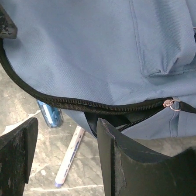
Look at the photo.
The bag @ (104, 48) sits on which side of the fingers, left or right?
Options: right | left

right

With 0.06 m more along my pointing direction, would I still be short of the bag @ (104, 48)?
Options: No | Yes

Yes

